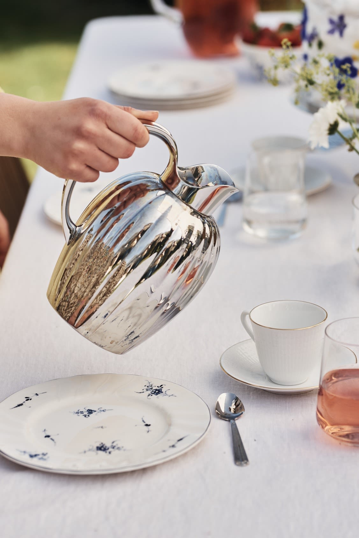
Width of the glass of water located at (275, 187) greater than 0.18 metres?
no
Estimate the camera's range to the silver pitcher located at (139, 251). Give it in metres.
The depth is 0.900 metres.
how long is the glass of water located at (275, 187) actually, not in the image
Give it in metres.
I'd say 0.135 metres.
How wide must the gripper open to fit around the white cup with gold rim? Give it in metres.
My estimate is 0.083 metres.
What is the length of the white ceramic platter located at (173, 80) at its widest or tallest, whichever is longer? Give it in metres.
around 0.244 metres
Does the silver pitcher located at (139, 251) surpass 0.07 metres in width?
yes
